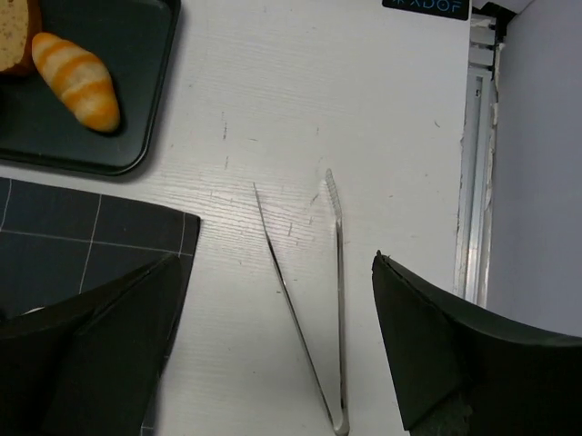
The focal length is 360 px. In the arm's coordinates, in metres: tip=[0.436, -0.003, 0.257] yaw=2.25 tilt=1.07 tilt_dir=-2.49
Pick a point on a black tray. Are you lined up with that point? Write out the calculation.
Black tray: at (128, 32)
Where the gripper would land if lowered vertically: (275, 278)
Offset right in the image ≈ -0.178 m
Offset up in the image ≈ 0.285 m
Image right, in the arm's axes = (cos(yaw), sin(yaw)) = (cos(2.25), sin(2.25)) = (-0.628, 0.778)
Image up, in the arm's axes = (-sin(yaw), cos(yaw)) = (-0.778, -0.628)
Move = offset right × image right + offset up × image up = -0.178 × (-0.628, 0.778) + 0.285 × (-0.778, -0.628) = (-0.110, -0.317) m
Goal = tip + move = (0.436, -0.003) + (-0.110, -0.317) = (0.326, -0.320) m
Distance to move = √((-0.110)² + (-0.317)²) = 0.336 m
Lined up (within 0.02 m)? 0.336 ≥ 0.02, so no
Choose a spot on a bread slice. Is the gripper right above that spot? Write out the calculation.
Bread slice: at (21, 23)
Where the gripper would land if lowered vertically: (275, 278)
Offset right in the image ≈ -0.282 m
Offset up in the image ≈ 0.271 m
Image right, in the arm's axes = (cos(yaw), sin(yaw)) = (cos(2.25), sin(2.25)) = (-0.628, 0.778)
Image up, in the arm's axes = (-sin(yaw), cos(yaw)) = (-0.778, -0.628)
Move = offset right × image right + offset up × image up = -0.282 × (-0.628, 0.778) + 0.271 × (-0.778, -0.628) = (-0.034, -0.390) m
Goal = tip + move = (0.436, -0.003) + (-0.034, -0.390) = (0.402, -0.393) m
Distance to move = √((-0.034)² + (-0.390)²) = 0.391 m
Lined up (within 0.02 m)? 0.391 ≥ 0.02, so no
